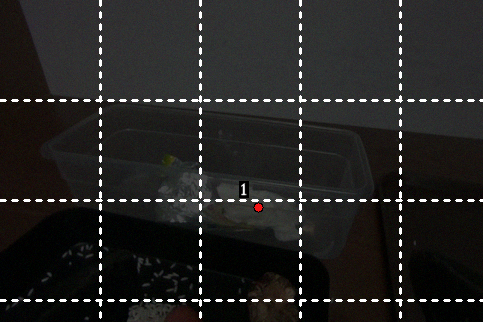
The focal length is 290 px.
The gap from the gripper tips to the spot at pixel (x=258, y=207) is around 7in.
